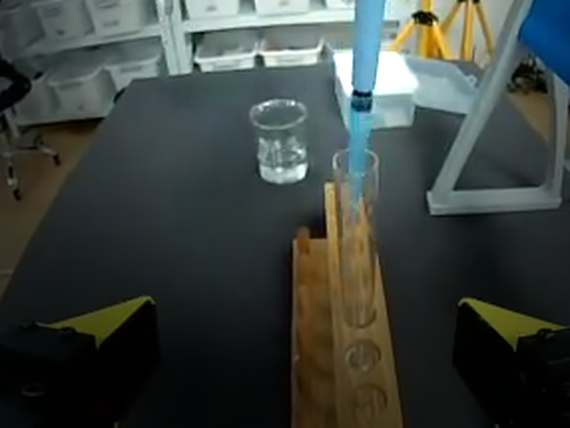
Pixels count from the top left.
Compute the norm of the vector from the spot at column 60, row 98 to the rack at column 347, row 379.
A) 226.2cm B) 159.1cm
A
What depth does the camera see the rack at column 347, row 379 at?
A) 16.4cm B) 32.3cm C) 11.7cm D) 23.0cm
D
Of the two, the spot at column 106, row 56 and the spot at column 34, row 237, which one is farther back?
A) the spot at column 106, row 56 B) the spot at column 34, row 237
A
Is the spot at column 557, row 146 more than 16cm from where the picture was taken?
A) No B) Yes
B
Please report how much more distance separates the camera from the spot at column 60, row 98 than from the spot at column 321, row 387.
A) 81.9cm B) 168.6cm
B
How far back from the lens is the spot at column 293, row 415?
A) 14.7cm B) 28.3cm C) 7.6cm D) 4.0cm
B
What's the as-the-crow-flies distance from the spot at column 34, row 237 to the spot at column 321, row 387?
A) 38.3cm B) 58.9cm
A
